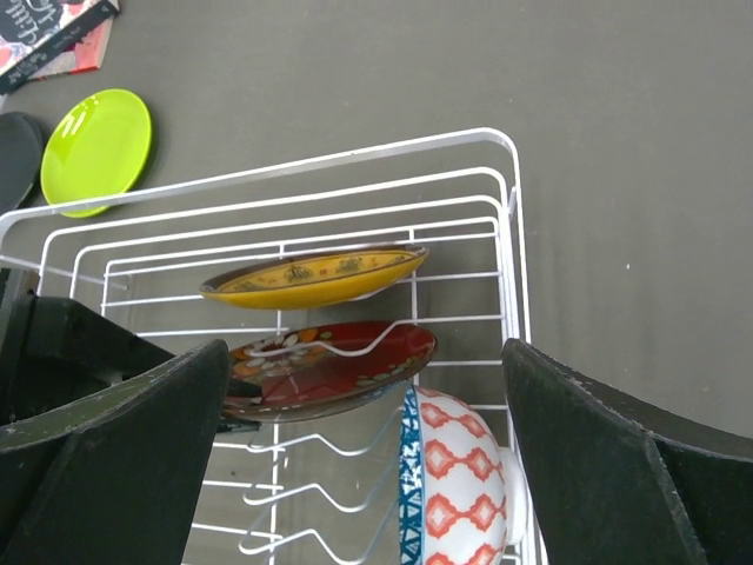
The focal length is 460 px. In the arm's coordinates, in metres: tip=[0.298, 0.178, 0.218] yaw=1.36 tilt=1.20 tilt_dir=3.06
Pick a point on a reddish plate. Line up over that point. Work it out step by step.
Reddish plate: at (307, 383)
Spot straight below the gripper: (456, 394)
Offset right in the image ≈ -0.067 m
Offset up in the image ≈ 0.000 m
Image right, in the arm's axes = (cos(yaw), sin(yaw)) = (cos(1.36), sin(1.36)) = (0.209, 0.978)
Image up, in the arm's axes = (-sin(yaw), cos(yaw)) = (-0.978, 0.209)
Move = offset right · image right + offset up · image up = -0.067 · (0.209, 0.978) + 0.000 · (-0.978, 0.209) = (-0.014, -0.066) m
Target = tip + move = (0.298, 0.178) + (-0.014, -0.066) = (0.284, 0.112) m
Length of the move = √((-0.014)² + (-0.066)²) = 0.067 m
Already lined up (within 0.02 m)? 0.067 ≥ 0.02, so no
